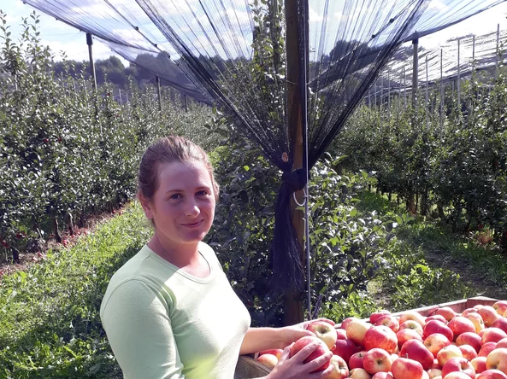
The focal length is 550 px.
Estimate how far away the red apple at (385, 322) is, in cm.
218.9
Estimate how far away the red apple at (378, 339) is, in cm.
201.6
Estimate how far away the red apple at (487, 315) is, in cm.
230.9
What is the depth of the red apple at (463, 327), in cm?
217.4
